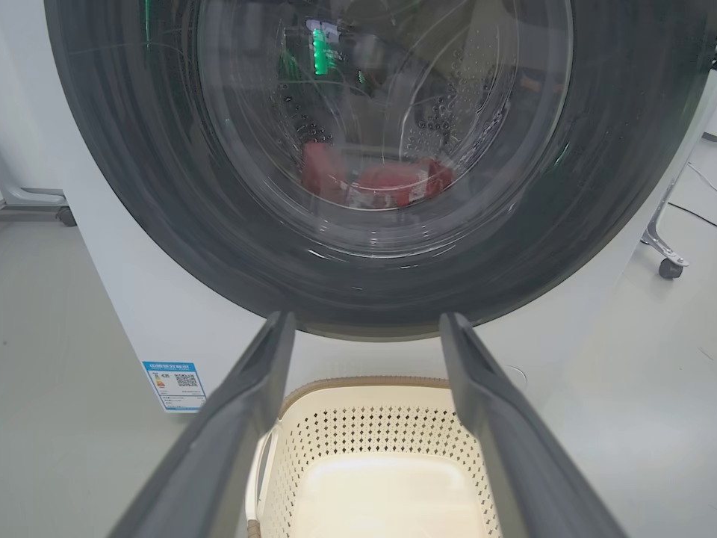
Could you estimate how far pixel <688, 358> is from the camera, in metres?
Maybe 0.668 m.
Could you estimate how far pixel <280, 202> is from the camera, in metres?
Maybe 0.343 m.
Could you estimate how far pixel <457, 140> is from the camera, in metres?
Maybe 0.363 m.
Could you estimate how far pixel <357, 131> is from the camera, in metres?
Maybe 0.376 m.
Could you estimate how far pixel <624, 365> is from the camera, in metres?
Maybe 0.647 m.
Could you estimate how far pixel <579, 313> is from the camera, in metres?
Maybe 0.408 m.
